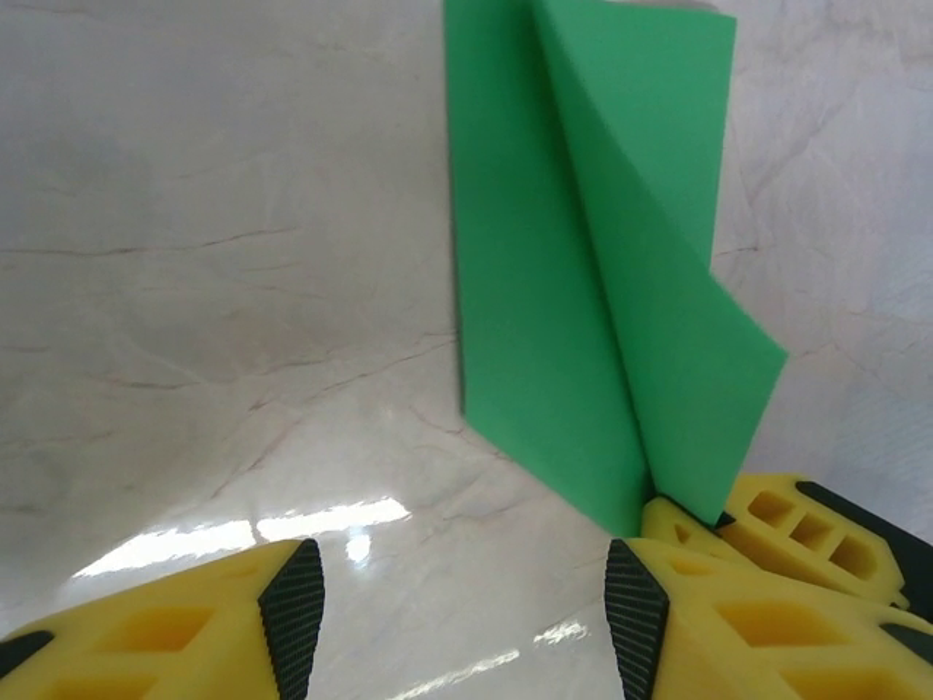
Check the distance from my fingertips to the green paper at [614, 363]. No need to be exact.

0.09 m, roughly.

